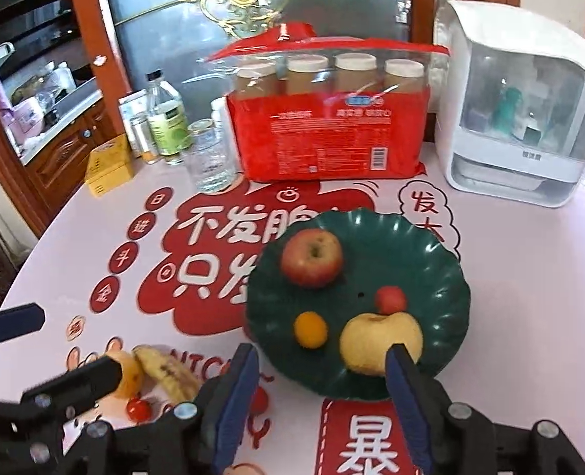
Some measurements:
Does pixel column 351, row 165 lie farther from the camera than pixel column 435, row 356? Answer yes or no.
yes
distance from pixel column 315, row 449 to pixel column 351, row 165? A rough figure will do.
38cm
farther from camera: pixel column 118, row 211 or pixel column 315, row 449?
pixel column 118, row 211
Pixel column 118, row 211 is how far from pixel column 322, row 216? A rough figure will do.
39cm
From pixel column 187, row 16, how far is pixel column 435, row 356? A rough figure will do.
69cm
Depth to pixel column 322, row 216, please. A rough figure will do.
39cm
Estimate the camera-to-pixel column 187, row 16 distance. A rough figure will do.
48cm
